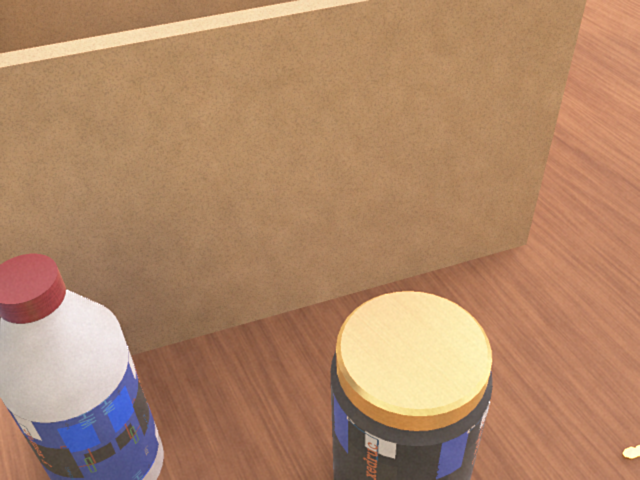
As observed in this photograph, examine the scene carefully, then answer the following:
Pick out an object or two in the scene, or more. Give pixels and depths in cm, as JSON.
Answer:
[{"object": "jar", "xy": [409, 390], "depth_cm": 28.2}]

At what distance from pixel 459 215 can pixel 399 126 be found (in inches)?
3.98

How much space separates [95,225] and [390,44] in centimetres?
19.1

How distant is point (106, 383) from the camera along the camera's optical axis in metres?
0.326

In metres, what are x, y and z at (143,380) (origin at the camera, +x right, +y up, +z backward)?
(-0.116, -0.092, -0.452)

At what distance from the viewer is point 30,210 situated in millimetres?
367

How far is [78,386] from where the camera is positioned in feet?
1.028

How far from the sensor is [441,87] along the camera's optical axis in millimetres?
405

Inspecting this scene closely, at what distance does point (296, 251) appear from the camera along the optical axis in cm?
45.4

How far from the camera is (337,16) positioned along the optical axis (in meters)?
0.352

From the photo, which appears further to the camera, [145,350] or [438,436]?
[145,350]

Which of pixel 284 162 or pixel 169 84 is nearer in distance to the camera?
pixel 169 84

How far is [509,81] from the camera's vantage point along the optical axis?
0.419 meters

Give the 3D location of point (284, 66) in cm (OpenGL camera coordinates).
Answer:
(-1.9, 9.1, -36.1)

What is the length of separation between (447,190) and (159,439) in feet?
0.794

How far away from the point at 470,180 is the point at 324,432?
191 mm

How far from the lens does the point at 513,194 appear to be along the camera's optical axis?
0.489 meters

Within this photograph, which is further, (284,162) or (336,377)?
(284,162)
